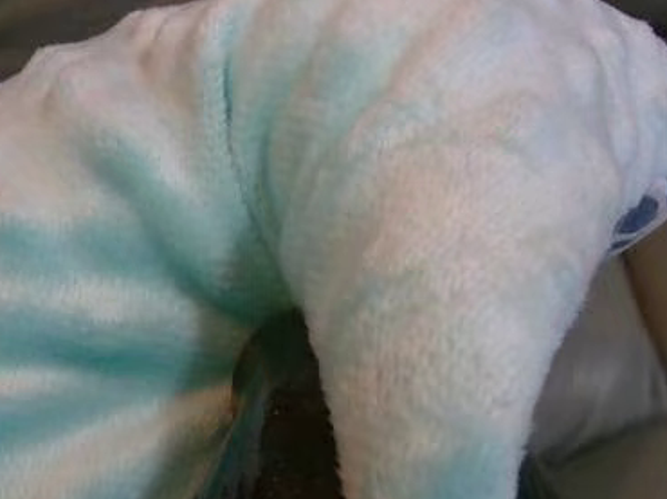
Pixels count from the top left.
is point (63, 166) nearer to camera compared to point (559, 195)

No.

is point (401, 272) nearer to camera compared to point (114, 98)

Yes.

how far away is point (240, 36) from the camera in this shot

About 0.102 m.

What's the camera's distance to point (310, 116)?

0.088 m, roughly.

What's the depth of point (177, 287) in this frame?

Point (177, 287) sits about 0.100 m away.

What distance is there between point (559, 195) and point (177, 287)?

About 0.053 m, straight-line.

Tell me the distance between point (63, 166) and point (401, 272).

approx 0.060 m

